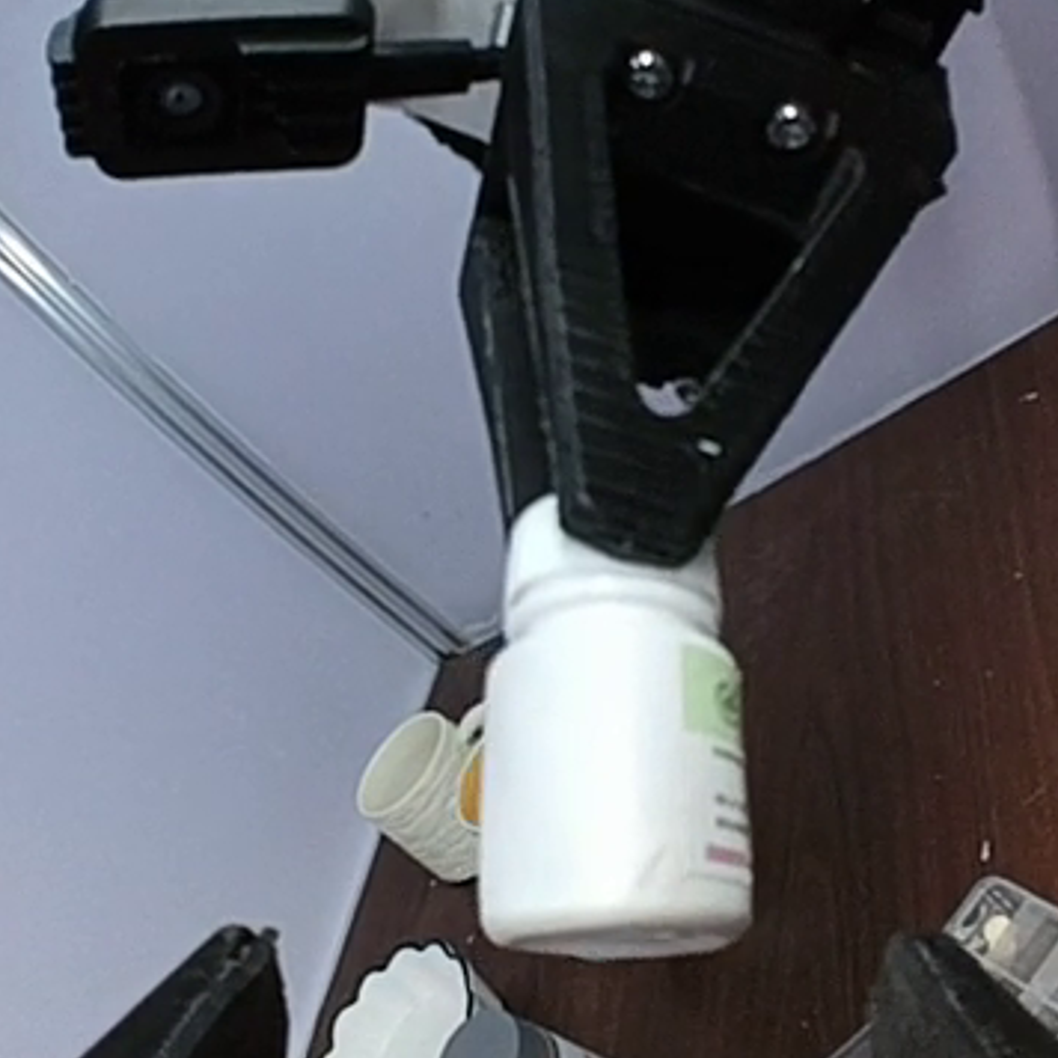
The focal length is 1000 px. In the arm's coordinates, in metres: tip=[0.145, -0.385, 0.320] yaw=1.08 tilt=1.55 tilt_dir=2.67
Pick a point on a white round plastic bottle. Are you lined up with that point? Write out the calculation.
White round plastic bottle: at (613, 842)
Going straight down, the gripper lands at: (582, 989)
Gap right in the image ~ 0.014 m
Gap up in the image ~ 0.006 m
Image right, in the arm's axes = (cos(yaw), sin(yaw)) = (cos(1.08), sin(1.08)) = (0.471, 0.882)
Image up, in the arm's axes = (-sin(yaw), cos(yaw)) = (-0.882, 0.471)
Move = gap right * image right + gap up * image up = 0.014 * (0.471, 0.882) + 0.006 * (-0.882, 0.471) = (0.001, 0.015) m
Goal = tip + move = (0.145, -0.385) + (0.001, 0.015) = (0.146, -0.370) m
Length of the move = sqrt(0.001**2 + 0.015**2) = 0.015 m
Lined up (within 0.02 m)? 0.015 < 0.02, so yes
